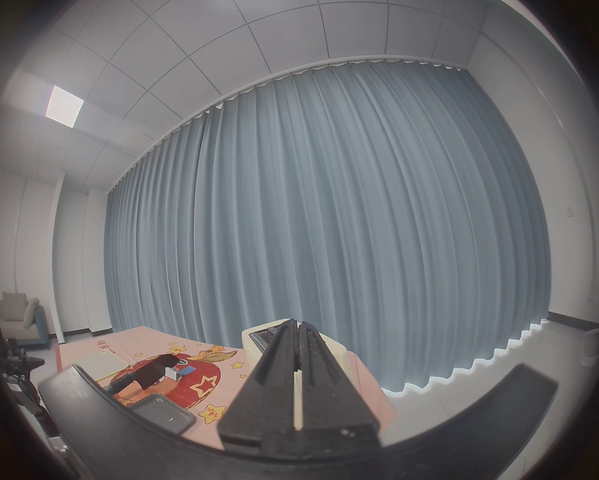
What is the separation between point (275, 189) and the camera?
1078mm

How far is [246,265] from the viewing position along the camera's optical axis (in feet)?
3.463

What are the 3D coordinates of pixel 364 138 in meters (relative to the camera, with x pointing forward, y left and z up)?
(0.939, -0.434, 0.681)

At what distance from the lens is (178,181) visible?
1329 millimetres

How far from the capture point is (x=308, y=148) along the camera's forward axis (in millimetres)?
1017

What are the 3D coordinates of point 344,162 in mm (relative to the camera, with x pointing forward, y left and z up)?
(956, -285, 499)

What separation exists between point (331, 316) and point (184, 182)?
1681mm

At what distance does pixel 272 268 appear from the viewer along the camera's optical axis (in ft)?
3.303

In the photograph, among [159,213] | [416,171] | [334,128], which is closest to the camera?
[416,171]

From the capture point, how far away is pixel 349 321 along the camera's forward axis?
901 millimetres

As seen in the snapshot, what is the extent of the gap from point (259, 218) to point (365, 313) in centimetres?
89.3

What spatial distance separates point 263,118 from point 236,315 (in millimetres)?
1609

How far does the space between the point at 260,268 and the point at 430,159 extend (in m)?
1.340

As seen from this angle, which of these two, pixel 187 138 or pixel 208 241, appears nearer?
pixel 208 241

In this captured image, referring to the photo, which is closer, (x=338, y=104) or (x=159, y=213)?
(x=338, y=104)

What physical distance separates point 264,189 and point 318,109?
0.785 metres

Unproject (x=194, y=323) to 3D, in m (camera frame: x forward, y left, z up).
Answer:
(1.122, 0.889, -0.698)

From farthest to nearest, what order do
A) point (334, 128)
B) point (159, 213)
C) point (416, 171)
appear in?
point (159, 213) > point (334, 128) > point (416, 171)

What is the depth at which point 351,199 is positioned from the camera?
0.932m

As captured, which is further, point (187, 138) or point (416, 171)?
point (187, 138)

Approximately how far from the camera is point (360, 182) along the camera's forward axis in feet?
3.095

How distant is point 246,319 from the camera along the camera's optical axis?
1.025 meters

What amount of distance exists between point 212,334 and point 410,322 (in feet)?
4.582
